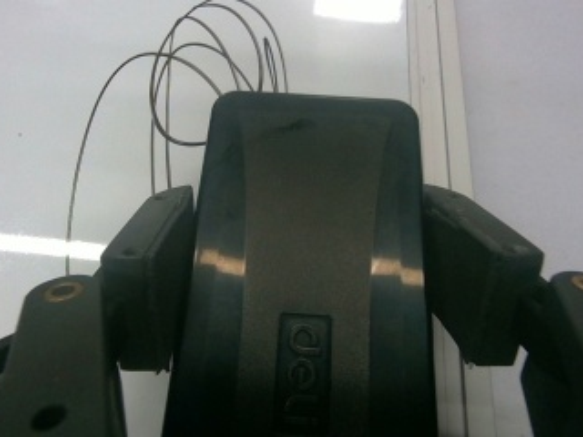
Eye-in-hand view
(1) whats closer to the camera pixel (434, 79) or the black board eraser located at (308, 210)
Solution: black board eraser located at (308, 210)
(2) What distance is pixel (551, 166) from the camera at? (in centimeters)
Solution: 13.6
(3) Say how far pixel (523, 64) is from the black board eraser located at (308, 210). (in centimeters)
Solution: 12.3
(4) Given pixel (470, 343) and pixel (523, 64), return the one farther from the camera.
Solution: pixel (523, 64)
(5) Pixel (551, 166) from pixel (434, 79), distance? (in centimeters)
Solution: 4.9
